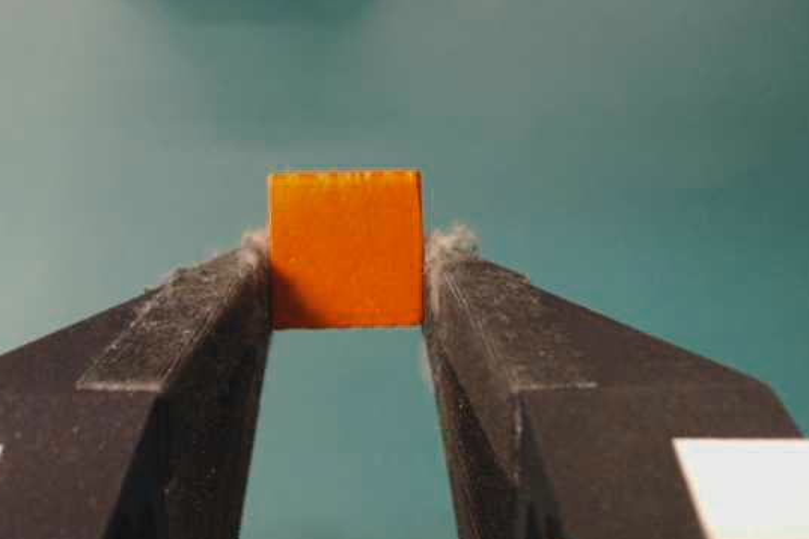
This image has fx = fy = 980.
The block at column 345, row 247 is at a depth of 15.5 centimetres.
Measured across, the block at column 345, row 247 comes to 2.5 centimetres.
